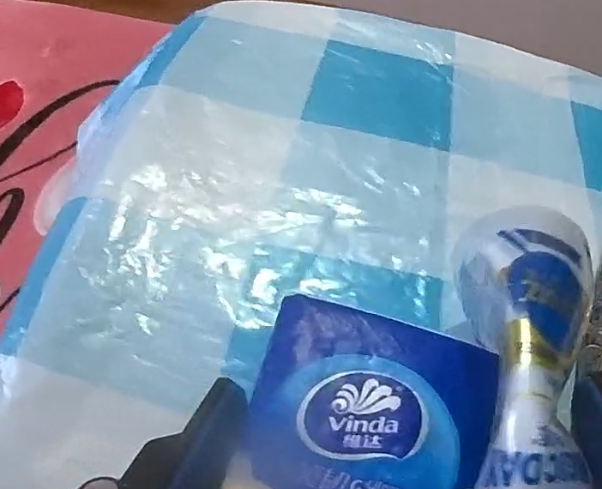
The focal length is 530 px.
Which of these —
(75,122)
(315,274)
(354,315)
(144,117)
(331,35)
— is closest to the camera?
(354,315)

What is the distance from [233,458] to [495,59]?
0.686 ft

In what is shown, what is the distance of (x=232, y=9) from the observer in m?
0.228

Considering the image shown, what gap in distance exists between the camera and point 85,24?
1.341 ft

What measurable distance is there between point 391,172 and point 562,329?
100 mm

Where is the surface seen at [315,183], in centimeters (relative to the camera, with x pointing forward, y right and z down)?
(17.3, 0.4, -2.0)

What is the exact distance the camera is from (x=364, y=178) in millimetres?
176

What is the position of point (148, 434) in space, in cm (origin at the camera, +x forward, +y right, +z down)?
(12.3, -4.0, 4.7)

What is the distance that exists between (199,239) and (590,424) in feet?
0.384

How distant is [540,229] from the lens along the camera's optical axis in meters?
0.100

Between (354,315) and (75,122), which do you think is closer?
(354,315)

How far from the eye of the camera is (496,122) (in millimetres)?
199

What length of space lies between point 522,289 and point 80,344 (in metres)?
0.114

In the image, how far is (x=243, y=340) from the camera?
0.459 ft

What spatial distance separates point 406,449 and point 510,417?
26 millimetres

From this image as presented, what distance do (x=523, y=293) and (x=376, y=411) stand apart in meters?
0.038

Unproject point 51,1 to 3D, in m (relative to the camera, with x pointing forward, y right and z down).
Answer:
(1.324, -0.779, -0.701)

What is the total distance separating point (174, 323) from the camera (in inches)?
5.57

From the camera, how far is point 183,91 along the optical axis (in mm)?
194

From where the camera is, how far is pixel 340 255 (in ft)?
0.517

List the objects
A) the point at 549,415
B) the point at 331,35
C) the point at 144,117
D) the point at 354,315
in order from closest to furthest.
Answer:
1. the point at 549,415
2. the point at 354,315
3. the point at 144,117
4. the point at 331,35

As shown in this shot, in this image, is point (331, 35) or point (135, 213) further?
point (331, 35)

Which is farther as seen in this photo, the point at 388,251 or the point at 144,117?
the point at 144,117
